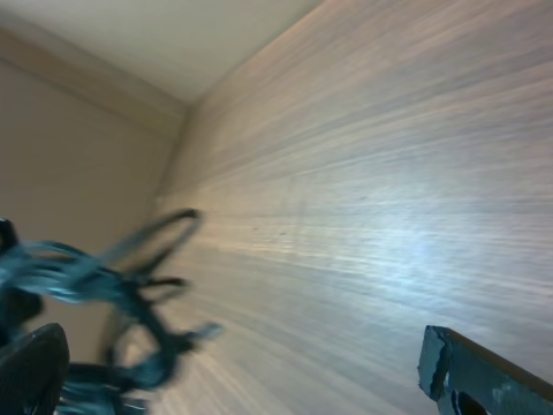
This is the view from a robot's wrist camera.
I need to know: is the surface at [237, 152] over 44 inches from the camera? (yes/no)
No
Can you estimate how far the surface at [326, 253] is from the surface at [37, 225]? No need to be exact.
~30 inches
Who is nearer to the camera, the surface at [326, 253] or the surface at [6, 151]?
The surface at [326, 253]
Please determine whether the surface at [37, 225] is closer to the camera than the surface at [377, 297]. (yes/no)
No
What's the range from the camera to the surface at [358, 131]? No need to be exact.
~15 inches
